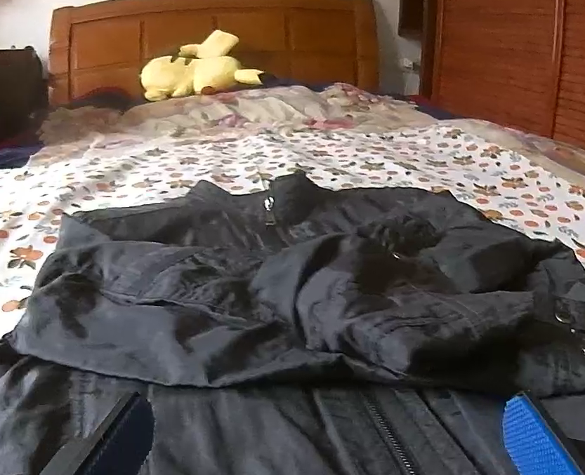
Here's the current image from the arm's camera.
estimated 3D distance, point <244, 384> to point <269, 403> (inches) = 0.9
depth at point <100, 12> (inches) = 61.9
measured depth of point <244, 384> (inches) = 9.7
